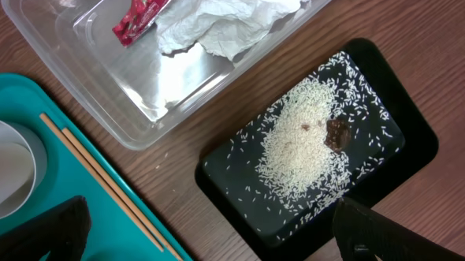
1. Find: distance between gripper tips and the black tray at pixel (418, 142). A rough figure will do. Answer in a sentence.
Distance is 38 cm.
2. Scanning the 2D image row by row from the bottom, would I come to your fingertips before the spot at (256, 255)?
No.
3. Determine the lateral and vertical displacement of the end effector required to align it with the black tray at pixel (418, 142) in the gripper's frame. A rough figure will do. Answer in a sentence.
It's 28 cm to the right and 10 cm down in the gripper's frame.
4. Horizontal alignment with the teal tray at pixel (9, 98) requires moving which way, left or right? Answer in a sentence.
Pretty sure it's left.
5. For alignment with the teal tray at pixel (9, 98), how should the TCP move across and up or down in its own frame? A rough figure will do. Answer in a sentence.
To center the teal tray at pixel (9, 98) on the tool axis, the gripper moves 26 cm to the left and 4 cm down.
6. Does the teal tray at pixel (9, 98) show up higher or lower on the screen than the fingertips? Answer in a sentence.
In the image, the teal tray at pixel (9, 98) appears higher than the fingertips.
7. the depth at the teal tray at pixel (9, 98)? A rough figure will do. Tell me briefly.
Looks like 32 cm.
